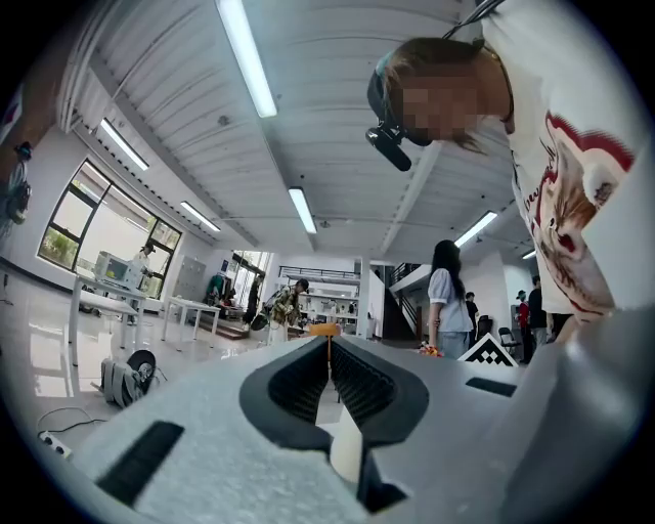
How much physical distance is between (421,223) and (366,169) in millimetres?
1748

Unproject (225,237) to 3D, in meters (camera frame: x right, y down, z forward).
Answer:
(-3.290, -0.746, 4.439)

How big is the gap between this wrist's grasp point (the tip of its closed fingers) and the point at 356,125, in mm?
2061

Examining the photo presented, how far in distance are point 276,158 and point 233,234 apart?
331.9 centimetres

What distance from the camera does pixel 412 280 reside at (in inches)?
218.61

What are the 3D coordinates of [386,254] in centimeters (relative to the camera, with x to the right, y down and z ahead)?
(167.5, -19.2, 425.3)

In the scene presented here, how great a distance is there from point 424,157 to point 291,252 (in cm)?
405.3

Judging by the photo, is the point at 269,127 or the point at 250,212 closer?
the point at 269,127

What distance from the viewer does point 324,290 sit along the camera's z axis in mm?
3897

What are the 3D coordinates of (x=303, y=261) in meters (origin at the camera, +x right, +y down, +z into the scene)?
(-0.855, 0.017, 5.404)

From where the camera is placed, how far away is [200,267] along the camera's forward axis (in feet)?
13.24

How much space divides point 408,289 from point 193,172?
7802mm

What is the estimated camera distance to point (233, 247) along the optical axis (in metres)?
4.58

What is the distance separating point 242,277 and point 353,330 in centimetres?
447.9

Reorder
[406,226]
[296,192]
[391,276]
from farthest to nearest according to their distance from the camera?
[391,276]
[406,226]
[296,192]

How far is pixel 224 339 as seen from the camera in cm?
308.3

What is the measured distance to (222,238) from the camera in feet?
14.90

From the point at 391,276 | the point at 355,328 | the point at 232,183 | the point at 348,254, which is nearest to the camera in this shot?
the point at 232,183

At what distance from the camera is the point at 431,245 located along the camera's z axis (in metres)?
3.60

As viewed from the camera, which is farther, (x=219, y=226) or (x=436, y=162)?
(x=219, y=226)

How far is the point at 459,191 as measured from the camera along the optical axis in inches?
75.62

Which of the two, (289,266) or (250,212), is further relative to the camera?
(289,266)

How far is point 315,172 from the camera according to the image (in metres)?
2.12

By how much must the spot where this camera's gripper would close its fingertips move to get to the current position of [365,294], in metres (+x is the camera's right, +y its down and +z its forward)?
(0.966, 0.796, 3.722)

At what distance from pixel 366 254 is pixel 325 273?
1589 millimetres

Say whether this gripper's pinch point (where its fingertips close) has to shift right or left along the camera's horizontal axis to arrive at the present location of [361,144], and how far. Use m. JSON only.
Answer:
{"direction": "right", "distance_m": 0.411}

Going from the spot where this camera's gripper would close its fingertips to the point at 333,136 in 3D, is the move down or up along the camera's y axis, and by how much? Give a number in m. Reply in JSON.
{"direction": "up", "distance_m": 1.548}
